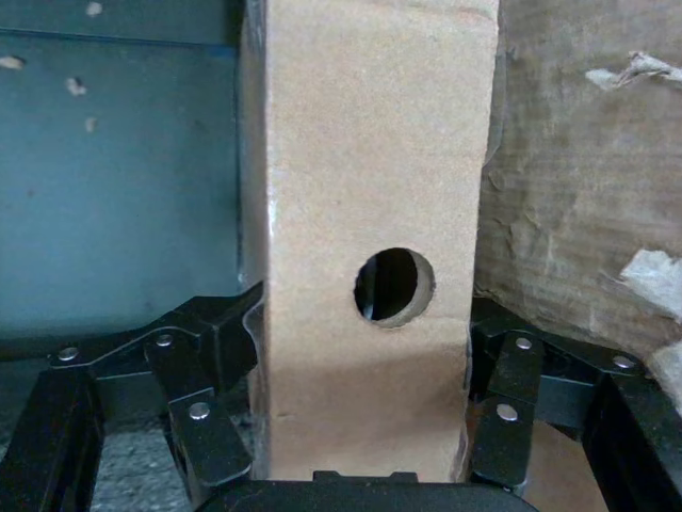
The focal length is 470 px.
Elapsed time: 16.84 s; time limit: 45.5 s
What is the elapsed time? 16.84 s
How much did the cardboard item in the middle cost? Can't tell from the photo
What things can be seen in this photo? Cardboard box, black gripper fingers, torn cardboard, blue-green surface
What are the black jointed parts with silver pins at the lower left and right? They are the fingers of a gripper.
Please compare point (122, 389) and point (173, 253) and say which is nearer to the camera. Point (122, 389) is in front.
